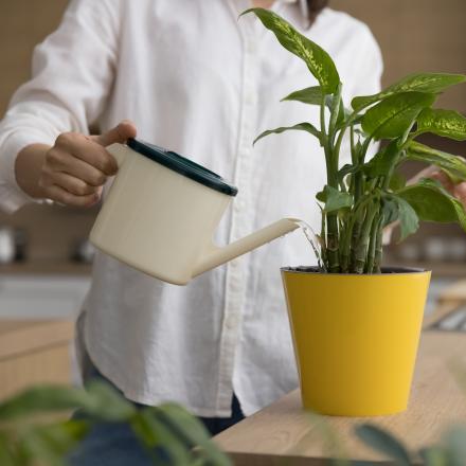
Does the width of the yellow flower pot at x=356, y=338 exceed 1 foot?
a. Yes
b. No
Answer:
b
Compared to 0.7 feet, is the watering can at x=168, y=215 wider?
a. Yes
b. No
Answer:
b
